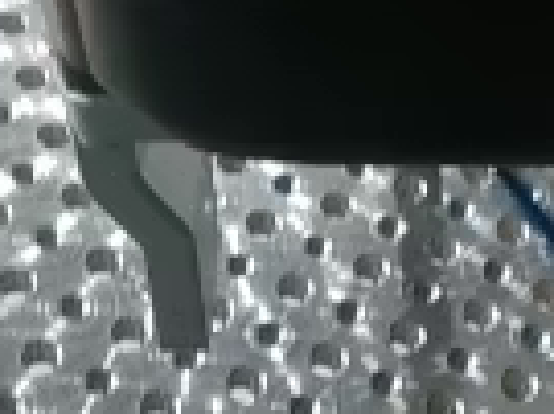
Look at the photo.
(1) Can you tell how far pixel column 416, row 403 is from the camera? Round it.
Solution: 0.28 m
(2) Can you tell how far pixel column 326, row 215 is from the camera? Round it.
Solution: 0.31 m
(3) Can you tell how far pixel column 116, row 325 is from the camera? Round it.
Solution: 0.28 m
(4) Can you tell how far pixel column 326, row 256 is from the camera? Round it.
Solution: 0.30 m
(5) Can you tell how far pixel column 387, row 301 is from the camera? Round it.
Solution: 0.29 m
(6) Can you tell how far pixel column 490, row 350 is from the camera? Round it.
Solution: 0.29 m
